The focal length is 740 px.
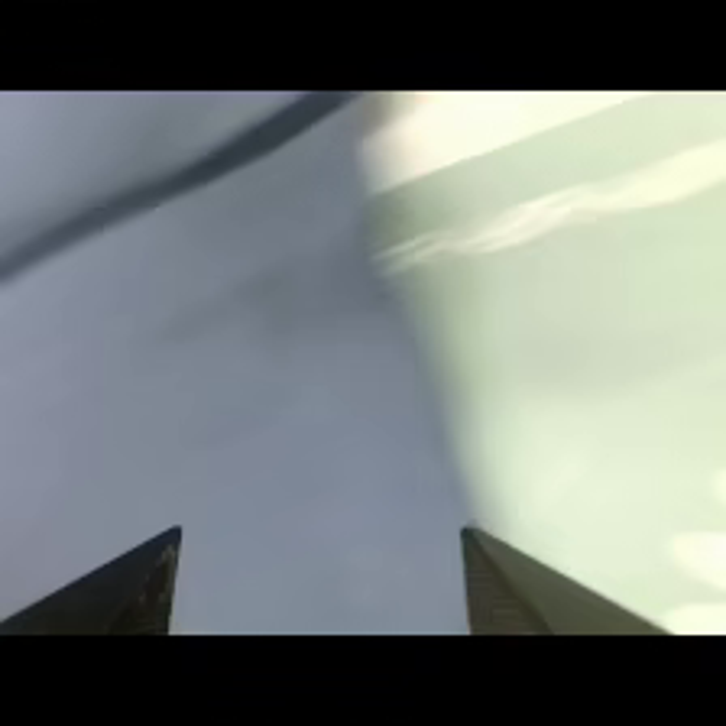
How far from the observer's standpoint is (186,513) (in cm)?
29.0

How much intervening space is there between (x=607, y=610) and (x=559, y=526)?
67 mm

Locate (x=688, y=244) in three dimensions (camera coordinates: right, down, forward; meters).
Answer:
(0.086, -0.037, 0.172)

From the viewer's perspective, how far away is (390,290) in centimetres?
21.4

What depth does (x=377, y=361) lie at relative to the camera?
0.224 metres

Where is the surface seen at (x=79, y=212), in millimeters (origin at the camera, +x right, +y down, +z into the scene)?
(-86, -70, 270)

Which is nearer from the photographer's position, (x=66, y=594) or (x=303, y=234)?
(x=66, y=594)

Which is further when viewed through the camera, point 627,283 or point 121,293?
point 121,293

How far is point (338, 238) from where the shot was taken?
218 millimetres

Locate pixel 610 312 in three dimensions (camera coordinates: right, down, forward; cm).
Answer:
(7.3, -2.2, 18.4)

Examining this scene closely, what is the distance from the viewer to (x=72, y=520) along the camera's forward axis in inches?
13.08

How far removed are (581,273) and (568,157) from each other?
2.8 cm

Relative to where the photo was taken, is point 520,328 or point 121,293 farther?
point 121,293

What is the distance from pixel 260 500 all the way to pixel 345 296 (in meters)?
0.085

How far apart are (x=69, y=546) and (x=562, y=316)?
0.246 metres

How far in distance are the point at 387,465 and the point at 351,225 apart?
7.4 cm

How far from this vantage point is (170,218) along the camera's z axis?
24.9cm

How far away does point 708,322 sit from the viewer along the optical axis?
174mm

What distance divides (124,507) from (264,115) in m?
0.170

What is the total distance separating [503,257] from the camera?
0.637 ft

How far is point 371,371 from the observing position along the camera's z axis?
0.226 m
